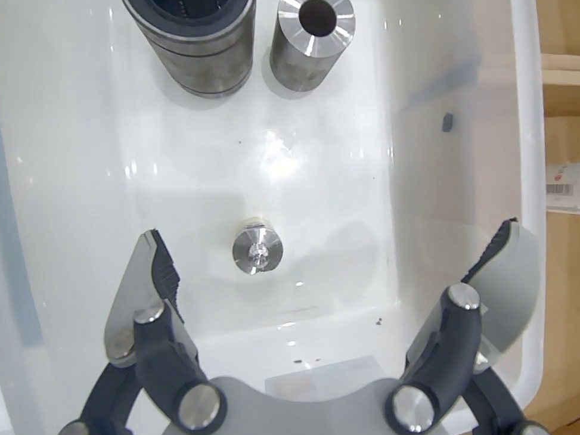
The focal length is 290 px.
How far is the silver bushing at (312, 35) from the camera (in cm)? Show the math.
Real span ~ 3.7 cm
Edge pixels: (274, 29), (350, 41)
Span in the image = sqrt((350 - 274)**2 + (41 - 29)**2) = 77 px
Distance from the camera = focal length * real span / span in the image = 290 * 3.7 / 77 = 13.9 cm
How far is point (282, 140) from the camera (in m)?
0.186
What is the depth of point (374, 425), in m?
0.055
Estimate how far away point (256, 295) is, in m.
0.192
